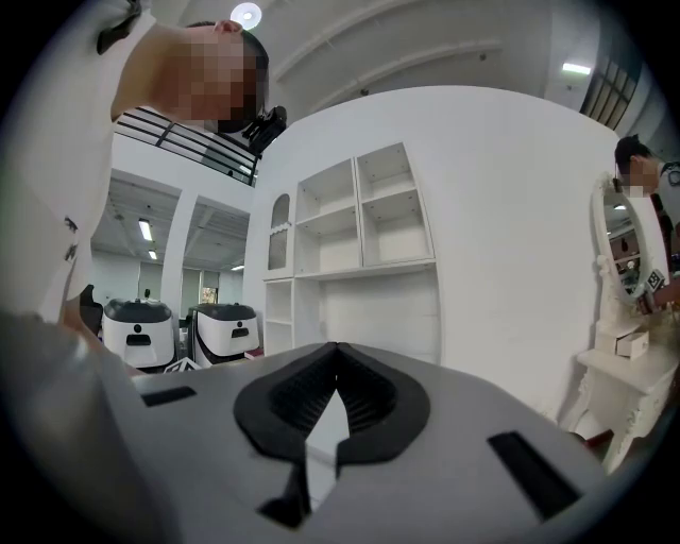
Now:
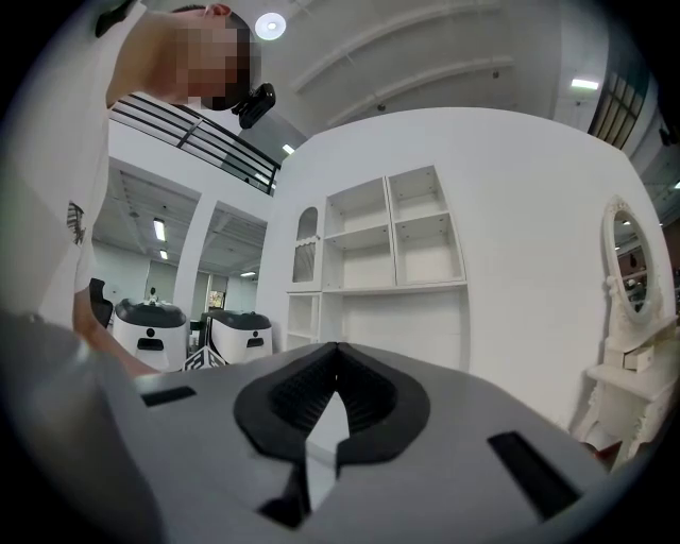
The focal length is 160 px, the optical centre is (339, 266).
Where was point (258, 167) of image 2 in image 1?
[240, 159]
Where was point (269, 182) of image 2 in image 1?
[250, 173]
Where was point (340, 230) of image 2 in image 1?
[312, 214]
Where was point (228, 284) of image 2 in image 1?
[220, 279]
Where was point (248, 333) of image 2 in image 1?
[232, 323]
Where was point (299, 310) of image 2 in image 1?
[275, 297]
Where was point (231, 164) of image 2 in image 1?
[212, 158]
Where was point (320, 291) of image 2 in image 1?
[292, 277]
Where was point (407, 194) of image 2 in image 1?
[380, 175]
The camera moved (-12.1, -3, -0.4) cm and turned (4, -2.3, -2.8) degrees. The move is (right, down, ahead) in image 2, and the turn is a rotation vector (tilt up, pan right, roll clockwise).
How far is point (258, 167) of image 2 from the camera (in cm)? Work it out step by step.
Match in image 1: (240, 159)
Lens distortion: too large to triangulate
Depth ≈ 245.2 cm
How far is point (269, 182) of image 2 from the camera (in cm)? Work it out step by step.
Match in image 1: (250, 173)
Lens distortion: too large to triangulate
Depth ≈ 242.7 cm
